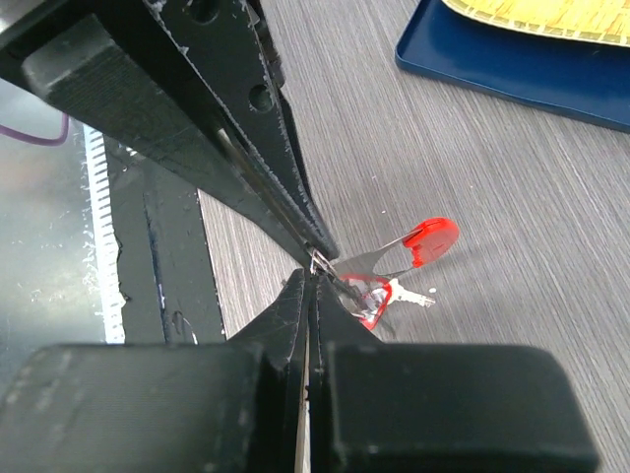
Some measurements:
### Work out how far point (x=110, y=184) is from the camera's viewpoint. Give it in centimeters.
42.3 cm.

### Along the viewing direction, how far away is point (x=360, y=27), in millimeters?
393 mm.

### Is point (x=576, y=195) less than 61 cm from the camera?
Yes.

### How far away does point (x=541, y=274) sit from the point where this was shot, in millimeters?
302 mm.

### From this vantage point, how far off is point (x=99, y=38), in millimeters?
84 mm.

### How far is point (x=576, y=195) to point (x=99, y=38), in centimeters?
34.2 cm.

